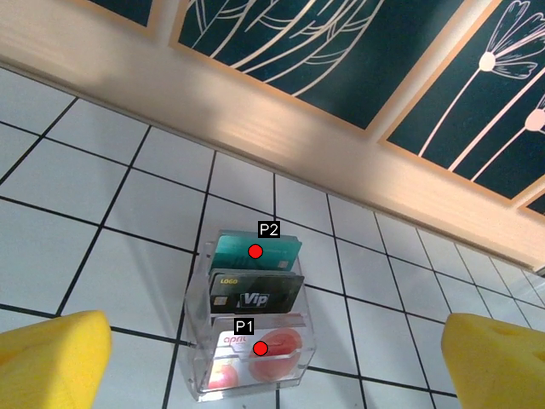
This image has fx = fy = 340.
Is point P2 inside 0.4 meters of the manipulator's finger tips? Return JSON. {"estimate": true}
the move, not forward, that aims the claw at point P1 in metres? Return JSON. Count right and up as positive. {"right_m": -0.011, "up_m": -0.162}
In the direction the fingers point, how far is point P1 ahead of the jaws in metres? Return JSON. {"estimate_m": 0.133}
